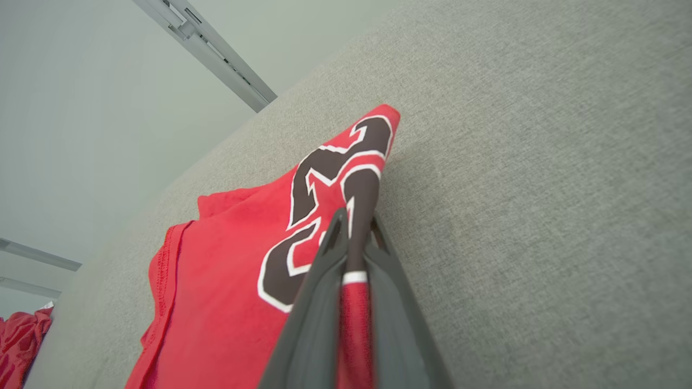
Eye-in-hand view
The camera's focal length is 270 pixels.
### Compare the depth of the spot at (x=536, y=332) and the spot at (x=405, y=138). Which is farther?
spot at (x=405, y=138)

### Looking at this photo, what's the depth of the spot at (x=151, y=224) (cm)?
37.0

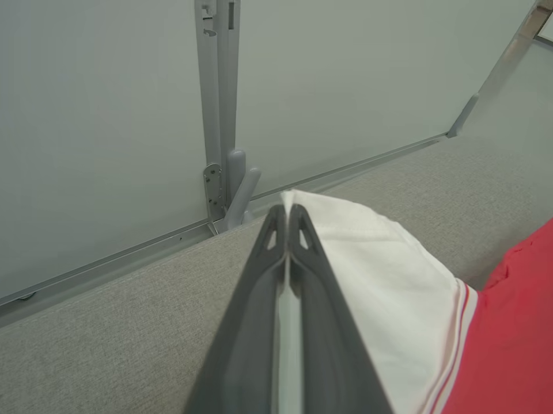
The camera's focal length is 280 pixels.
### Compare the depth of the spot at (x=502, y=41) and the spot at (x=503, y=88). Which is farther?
spot at (x=503, y=88)

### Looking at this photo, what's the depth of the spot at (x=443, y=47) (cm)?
70.2

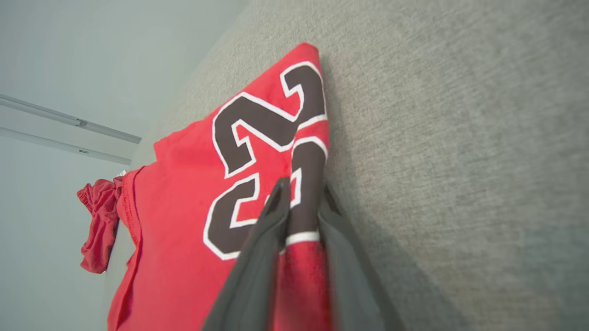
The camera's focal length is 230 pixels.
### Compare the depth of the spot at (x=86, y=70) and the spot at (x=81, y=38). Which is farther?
spot at (x=86, y=70)

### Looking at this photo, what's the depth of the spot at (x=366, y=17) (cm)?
12.4

